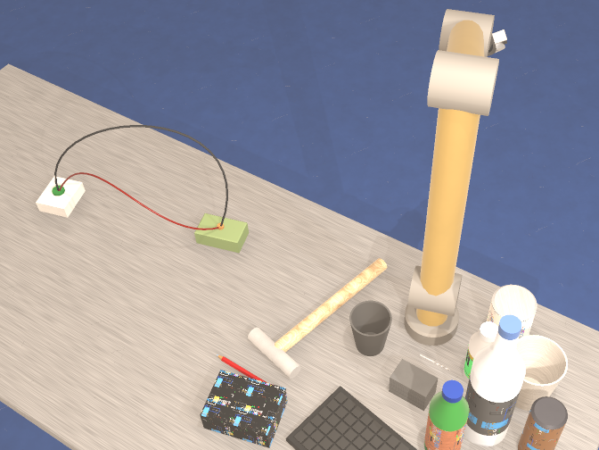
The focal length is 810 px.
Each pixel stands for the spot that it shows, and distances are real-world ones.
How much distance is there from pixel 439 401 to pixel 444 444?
9.4cm

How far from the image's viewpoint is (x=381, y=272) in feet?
4.98

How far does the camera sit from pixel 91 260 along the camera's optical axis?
5.212 ft

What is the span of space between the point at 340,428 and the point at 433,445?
6.09 inches

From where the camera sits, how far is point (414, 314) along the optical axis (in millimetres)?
1427

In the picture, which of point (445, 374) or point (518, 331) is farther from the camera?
point (445, 374)

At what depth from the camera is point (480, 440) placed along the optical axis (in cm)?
128.9

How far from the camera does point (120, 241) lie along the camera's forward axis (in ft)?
5.30

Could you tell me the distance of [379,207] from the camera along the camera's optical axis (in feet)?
8.83

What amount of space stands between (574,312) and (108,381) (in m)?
1.50

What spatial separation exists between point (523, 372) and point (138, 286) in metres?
0.74

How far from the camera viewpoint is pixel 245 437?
4.319 ft

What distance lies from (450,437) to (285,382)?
0.31 metres

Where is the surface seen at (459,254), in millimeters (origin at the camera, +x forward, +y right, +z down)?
(2549, 503, 94)

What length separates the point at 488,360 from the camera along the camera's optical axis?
1150 millimetres

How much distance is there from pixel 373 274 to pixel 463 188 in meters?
0.39

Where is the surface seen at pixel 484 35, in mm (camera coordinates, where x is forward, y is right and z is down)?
(1309, 299, -306)

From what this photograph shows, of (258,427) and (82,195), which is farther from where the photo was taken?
(82,195)

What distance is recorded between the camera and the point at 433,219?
1.21 meters

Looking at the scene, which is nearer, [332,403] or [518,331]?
[518,331]

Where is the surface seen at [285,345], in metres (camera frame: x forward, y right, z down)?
(1.416, -0.024, 0.211)

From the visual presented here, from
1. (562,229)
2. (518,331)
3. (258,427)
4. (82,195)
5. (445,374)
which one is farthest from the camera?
(562,229)

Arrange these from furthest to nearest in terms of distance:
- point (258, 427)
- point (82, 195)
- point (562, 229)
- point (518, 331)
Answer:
point (562, 229) > point (82, 195) > point (258, 427) > point (518, 331)
